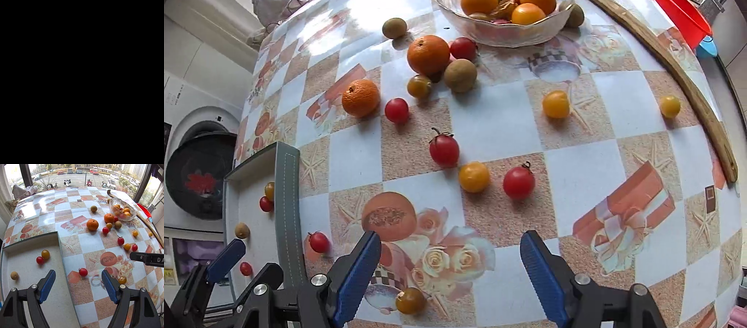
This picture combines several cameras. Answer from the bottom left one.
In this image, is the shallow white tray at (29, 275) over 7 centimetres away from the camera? yes
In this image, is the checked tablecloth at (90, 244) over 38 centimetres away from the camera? no
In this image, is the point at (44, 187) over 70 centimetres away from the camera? yes
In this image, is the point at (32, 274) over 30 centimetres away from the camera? no
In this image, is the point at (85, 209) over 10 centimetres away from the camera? yes
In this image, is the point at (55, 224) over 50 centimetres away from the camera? no
